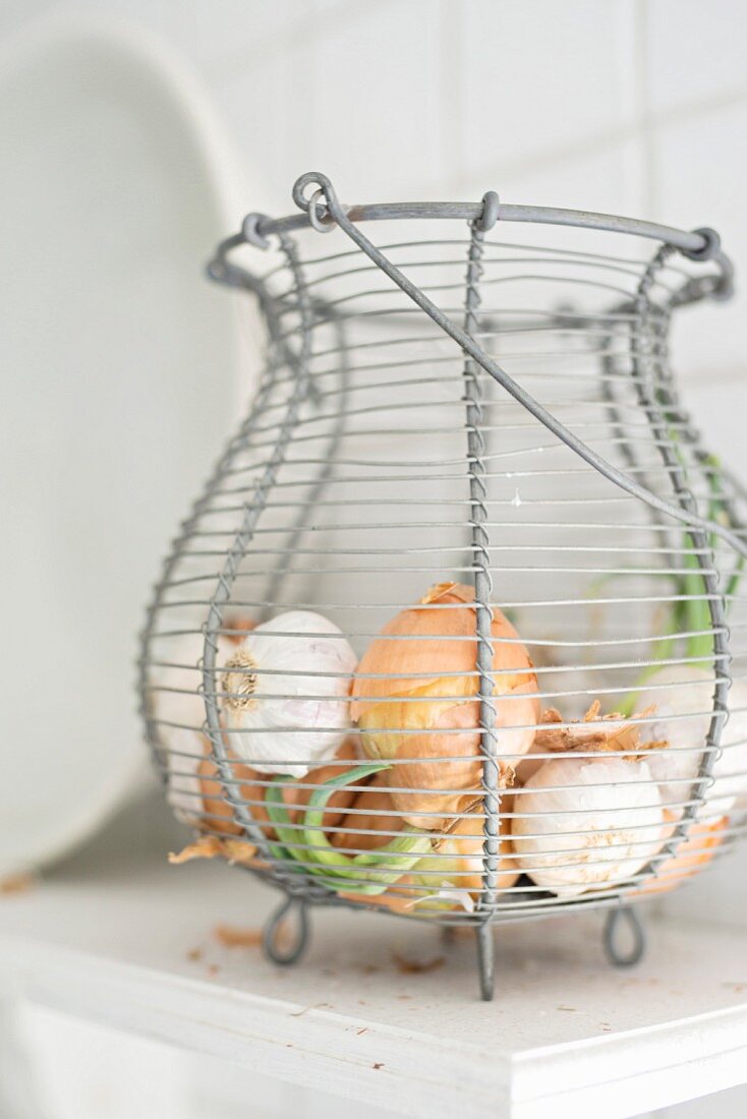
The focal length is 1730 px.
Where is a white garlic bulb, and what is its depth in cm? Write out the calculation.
Location: (187, 715)
Edge pixels: (180, 818), (187, 635)
Size in pixels = sqrt((187 - 180)^2 + (818 - 635)^2) = 183 px
Physical size: about 6.8 cm
Depth = focal length * physical size / size in pixels = 1730 * 6.8 / 183 = 64.3 cm
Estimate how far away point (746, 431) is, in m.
0.735
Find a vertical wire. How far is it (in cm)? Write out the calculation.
Location: (480, 585)
Edge pixels: (475, 222), (492, 909)
Size in pixels = sqrt((492 - 475)^2 + (909 - 222)^2) = 687 px
Physical size: about 21.4 cm
Depth = focal length * physical size / size in pixels = 1730 * 21.4 / 687 = 53.9 cm
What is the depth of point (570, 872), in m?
0.562
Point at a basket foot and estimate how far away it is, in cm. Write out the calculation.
Location: (486, 961)
Edge pixels: (483, 925), (487, 1002)
Size in pixels = sqrt((487 - 483)^2 + (1002 - 925)^2) = 77 px
Physical size: about 2.6 cm
Depth = focal length * physical size / size in pixels = 1730 * 2.6 / 77 = 58.4 cm
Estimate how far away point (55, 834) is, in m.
0.814
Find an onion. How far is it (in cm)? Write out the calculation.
Location: (442, 702)
Edge pixels: (425, 827), (457, 583)
Size in pixels = sqrt((457 - 425)^2 + (827 - 583)^2) = 246 px
Physical size: about 7.8 cm
Depth = focal length * physical size / size in pixels = 1730 * 7.8 / 246 = 54.9 cm
